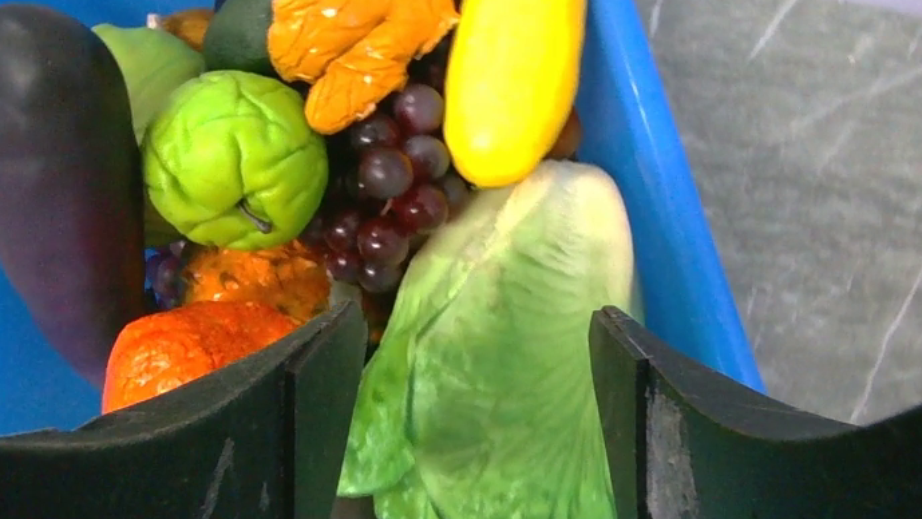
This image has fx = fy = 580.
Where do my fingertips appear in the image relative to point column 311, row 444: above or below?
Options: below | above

above

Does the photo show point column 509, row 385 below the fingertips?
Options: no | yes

yes

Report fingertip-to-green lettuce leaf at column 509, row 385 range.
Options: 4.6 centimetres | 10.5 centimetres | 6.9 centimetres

4.6 centimetres

